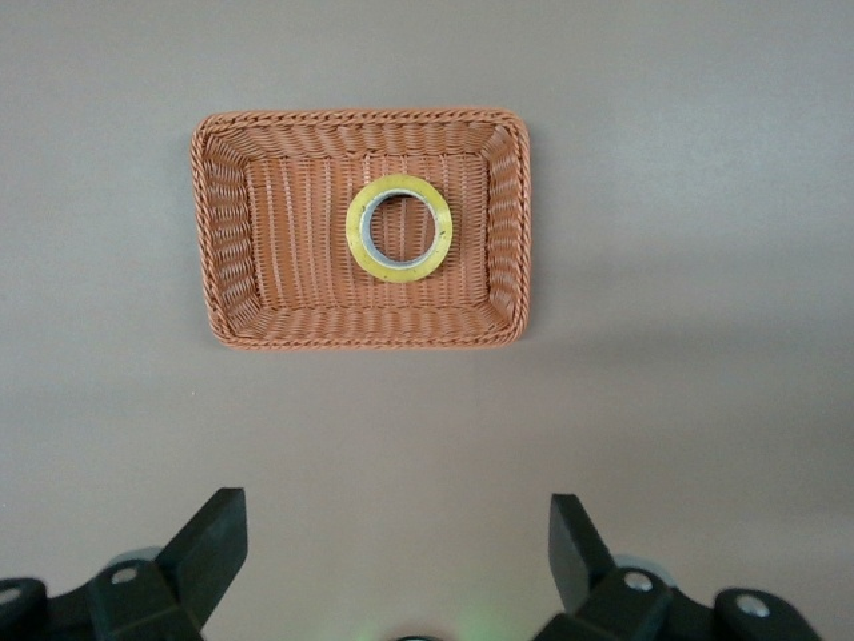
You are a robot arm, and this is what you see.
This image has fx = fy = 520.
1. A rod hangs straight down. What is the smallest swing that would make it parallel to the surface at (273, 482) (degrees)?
90
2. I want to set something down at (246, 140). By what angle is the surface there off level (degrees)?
64
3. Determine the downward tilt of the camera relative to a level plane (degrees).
80
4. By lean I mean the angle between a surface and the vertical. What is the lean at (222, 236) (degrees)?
21
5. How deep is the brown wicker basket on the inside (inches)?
2.4
